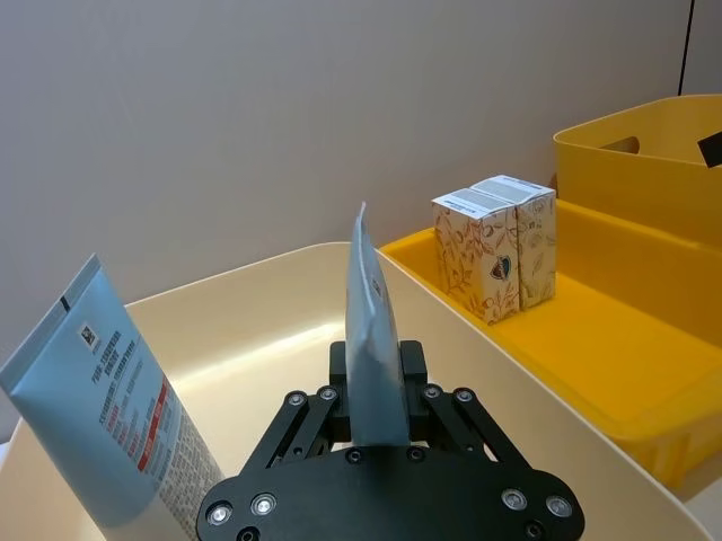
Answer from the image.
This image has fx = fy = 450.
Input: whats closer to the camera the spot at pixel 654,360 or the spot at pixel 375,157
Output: Looks like the spot at pixel 654,360.
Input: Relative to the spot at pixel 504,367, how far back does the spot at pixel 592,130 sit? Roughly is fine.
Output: by 22 centimeters
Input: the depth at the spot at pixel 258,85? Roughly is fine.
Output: About 32 centimeters from the camera.
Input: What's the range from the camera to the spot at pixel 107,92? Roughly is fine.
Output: 29 centimeters, roughly.
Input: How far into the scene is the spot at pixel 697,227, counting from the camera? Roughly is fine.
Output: Looks like 32 centimeters.
